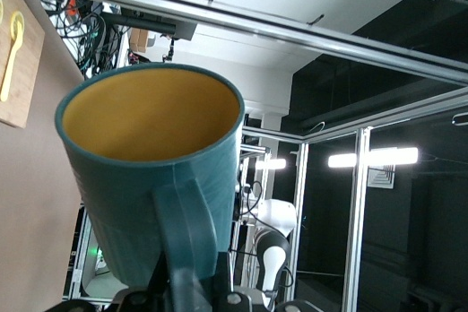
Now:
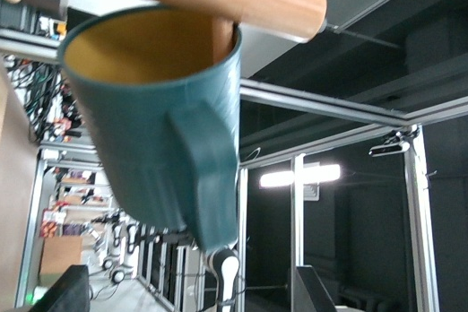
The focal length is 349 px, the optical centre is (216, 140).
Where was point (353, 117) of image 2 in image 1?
[433, 75]
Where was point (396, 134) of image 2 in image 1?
out of view
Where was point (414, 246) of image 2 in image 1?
out of view
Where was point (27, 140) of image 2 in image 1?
hidden
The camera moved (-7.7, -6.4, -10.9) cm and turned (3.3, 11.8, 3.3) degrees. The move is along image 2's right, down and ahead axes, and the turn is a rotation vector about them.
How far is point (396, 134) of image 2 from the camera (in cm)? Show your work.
Same point in image 1: out of view, so can't triangulate
Estimated depth ≈ 102.9 cm
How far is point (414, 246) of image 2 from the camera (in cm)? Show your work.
Same point in image 1: out of view, so can't triangulate
Estimated depth ≈ 101.6 cm
